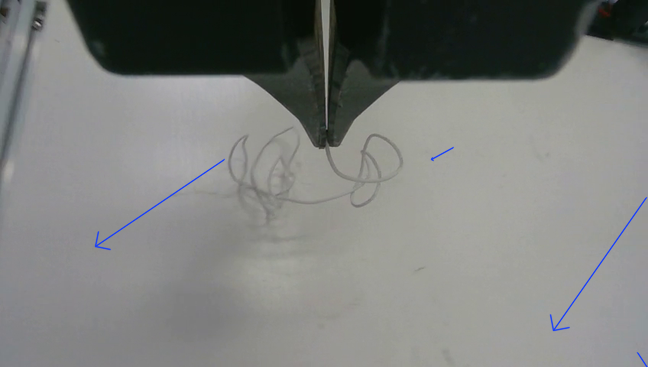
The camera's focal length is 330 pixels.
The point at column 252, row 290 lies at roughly nine inches from the camera.
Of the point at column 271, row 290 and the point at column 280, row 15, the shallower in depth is the point at column 280, row 15.
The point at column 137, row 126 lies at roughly ten inches from the camera.
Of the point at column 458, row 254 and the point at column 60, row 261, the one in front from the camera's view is the point at column 60, row 261.
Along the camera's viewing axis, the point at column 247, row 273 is nine inches out.
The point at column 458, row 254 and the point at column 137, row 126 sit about eleven inches from each other.
